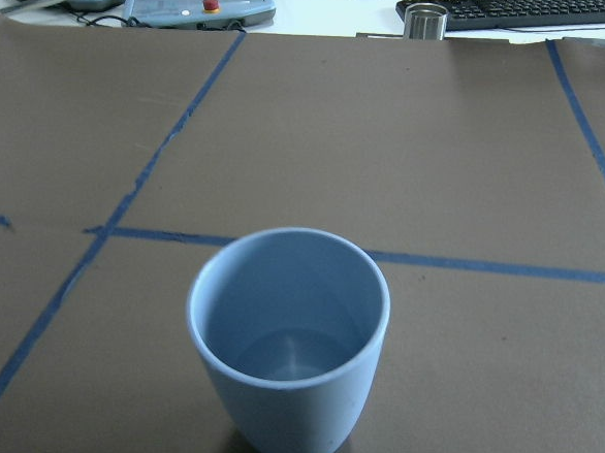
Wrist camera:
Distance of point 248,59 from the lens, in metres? About 0.599 m
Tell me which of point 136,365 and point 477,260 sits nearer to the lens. Point 136,365
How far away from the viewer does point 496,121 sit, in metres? About 0.475 m
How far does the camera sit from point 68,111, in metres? About 0.516 m
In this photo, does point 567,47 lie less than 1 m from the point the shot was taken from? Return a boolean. True
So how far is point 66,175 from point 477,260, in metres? About 0.355 m
